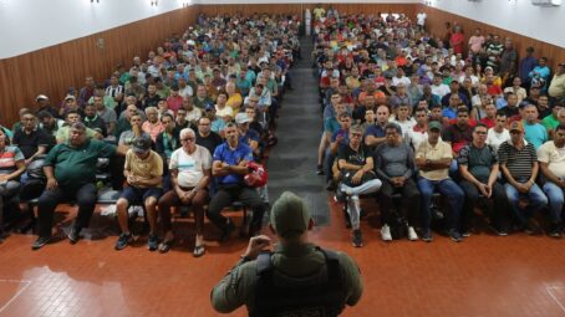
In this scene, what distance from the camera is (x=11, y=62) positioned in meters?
8.45

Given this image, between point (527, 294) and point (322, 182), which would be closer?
point (527, 294)

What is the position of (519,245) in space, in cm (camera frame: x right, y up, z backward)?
(250, -91, -485)

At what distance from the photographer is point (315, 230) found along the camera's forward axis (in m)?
5.30

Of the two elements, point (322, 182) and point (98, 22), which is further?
point (98, 22)

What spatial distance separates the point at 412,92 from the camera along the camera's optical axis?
8.09 meters

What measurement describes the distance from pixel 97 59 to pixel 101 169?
7.59 m

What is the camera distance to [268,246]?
6.78 feet

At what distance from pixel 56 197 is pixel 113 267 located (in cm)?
113

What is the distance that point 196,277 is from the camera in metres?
4.43

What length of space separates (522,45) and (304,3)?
19.4 meters

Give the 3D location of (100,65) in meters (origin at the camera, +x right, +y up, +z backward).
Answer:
(-4.88, 2.52, -12.46)

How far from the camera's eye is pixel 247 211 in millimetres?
5522

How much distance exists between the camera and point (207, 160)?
201 inches

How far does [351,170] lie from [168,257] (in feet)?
7.06

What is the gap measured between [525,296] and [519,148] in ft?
5.88

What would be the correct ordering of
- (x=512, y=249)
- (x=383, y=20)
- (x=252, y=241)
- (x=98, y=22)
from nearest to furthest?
(x=252, y=241) → (x=512, y=249) → (x=98, y=22) → (x=383, y=20)

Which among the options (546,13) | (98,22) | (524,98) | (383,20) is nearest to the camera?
(524,98)

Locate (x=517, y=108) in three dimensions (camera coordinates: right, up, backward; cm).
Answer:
(353, 75, -680)

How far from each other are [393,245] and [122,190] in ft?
10.1

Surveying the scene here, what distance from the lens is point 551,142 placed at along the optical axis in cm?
512

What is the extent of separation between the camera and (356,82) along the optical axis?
8.75 m
